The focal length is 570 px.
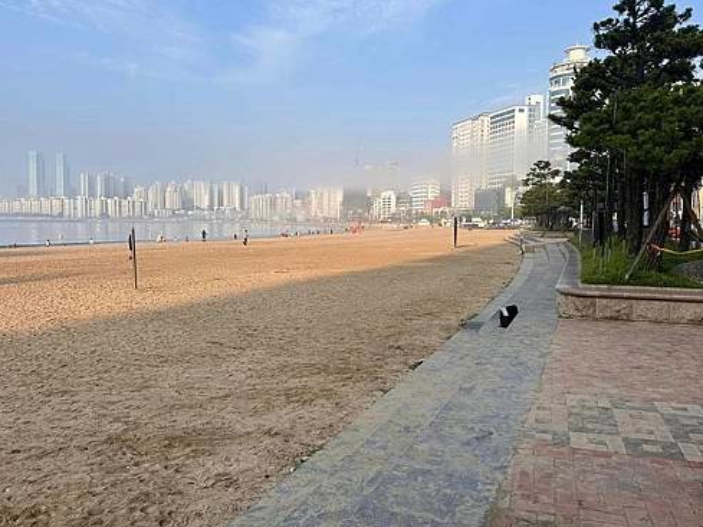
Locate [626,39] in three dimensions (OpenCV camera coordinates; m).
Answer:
(7.57, -6.19, 15.92)

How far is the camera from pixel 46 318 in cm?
1085

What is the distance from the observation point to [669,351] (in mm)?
7132

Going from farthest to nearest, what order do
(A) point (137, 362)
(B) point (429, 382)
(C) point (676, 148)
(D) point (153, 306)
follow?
(D) point (153, 306) > (C) point (676, 148) > (A) point (137, 362) > (B) point (429, 382)

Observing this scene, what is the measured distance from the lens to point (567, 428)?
4.44 metres

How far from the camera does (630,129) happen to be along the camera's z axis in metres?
10.0

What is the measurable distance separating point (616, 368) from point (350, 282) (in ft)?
36.3

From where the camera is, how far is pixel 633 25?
16.0 m

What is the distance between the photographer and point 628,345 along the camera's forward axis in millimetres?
7459

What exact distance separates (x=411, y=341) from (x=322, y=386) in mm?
2635

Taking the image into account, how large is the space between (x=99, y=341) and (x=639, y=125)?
9.46 meters

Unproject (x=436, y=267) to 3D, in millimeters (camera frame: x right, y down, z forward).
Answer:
(3177, 164, 21663)

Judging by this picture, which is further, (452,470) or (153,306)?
(153,306)

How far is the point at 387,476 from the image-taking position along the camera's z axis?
3621mm

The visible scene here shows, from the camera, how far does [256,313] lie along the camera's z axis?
11201 millimetres

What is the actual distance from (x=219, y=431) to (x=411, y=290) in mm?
10225

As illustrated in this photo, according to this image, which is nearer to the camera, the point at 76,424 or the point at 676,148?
the point at 76,424

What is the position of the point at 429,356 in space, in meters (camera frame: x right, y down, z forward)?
(0.96, 1.16, 7.18)

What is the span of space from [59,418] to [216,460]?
1899 millimetres

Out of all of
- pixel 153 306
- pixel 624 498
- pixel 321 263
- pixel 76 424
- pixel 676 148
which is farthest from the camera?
pixel 321 263

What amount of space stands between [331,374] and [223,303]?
6.72m

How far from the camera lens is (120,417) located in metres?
5.12

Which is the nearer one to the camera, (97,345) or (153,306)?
(97,345)
